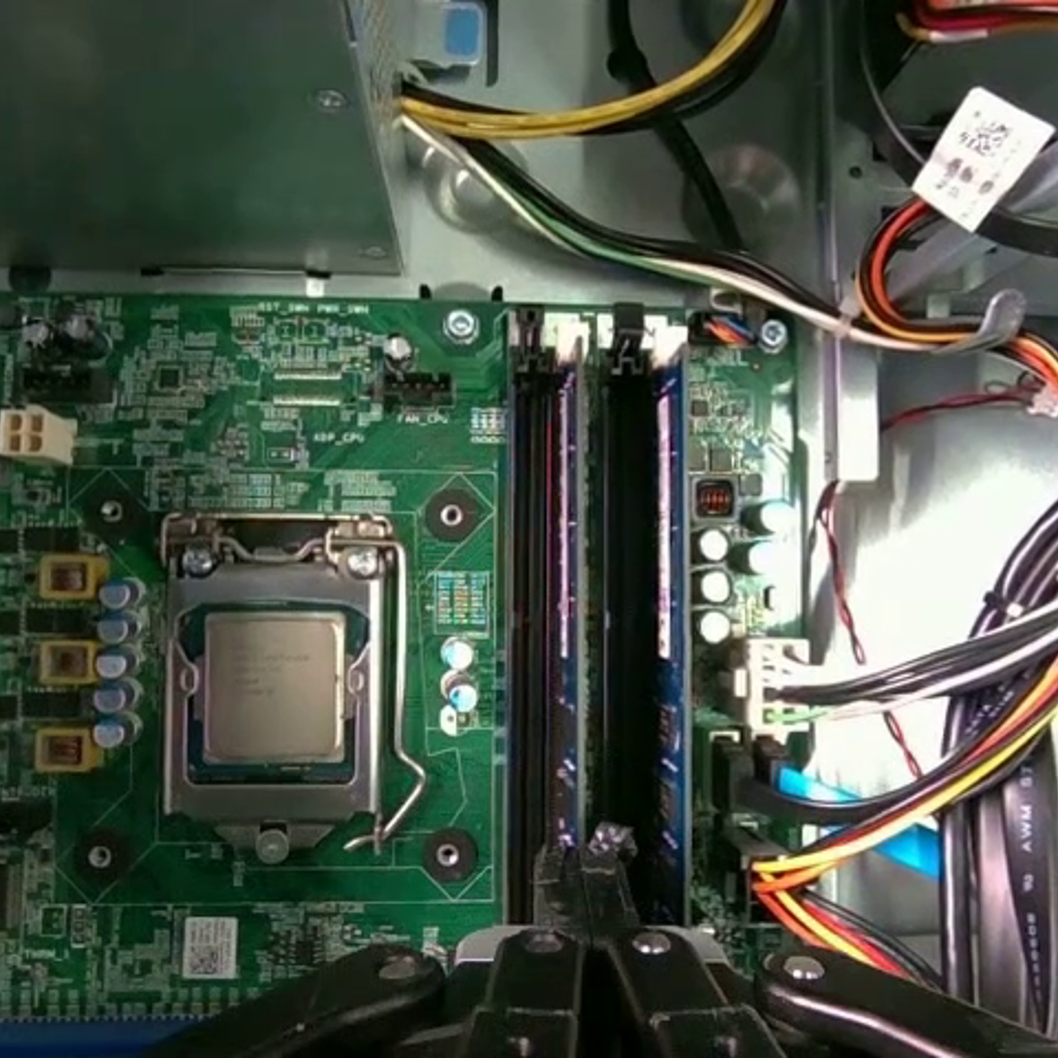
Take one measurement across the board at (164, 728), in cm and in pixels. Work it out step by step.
True size ≈ 15.7 cm
Edges: (164, 298), (164, 1015)
Size in the image = 1015 - 298 = 717 px
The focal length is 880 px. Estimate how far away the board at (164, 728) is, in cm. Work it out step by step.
Distance = focal length · true size / size in the image = 880 · 15.7 / 717 = 19.3 cm
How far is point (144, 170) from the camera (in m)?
0.157
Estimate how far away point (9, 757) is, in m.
0.188
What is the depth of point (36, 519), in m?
0.192
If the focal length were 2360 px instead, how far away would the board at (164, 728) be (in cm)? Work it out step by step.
Distance = focal length · true size / size in the image = 2360 · 15.7 / 717 = 51.7 cm
